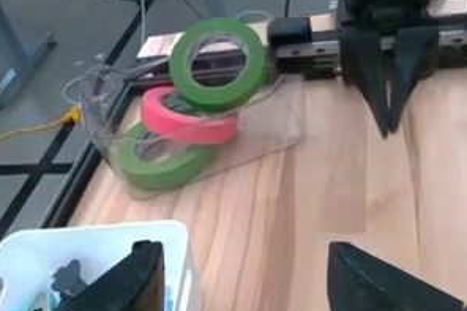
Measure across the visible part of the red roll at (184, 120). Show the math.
Physical size ≈ 11.5 cm
Edge pixels: (142, 101), (228, 140)
Size in pixels = √((228 − 142)² + (140 − 101)²) = 94 px
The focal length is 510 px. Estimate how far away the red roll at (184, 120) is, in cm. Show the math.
Distance from the camera = focal length × physical size / size in pixels = 510 × 11.5 / 94 = 62.4 cm
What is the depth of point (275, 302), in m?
0.465
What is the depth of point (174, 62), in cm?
64.0
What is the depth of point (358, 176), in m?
0.549
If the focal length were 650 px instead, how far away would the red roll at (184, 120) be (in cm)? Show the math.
Distance from the camera = focal length × physical size / size in pixels = 650 × 11.5 / 94 = 79.5 cm
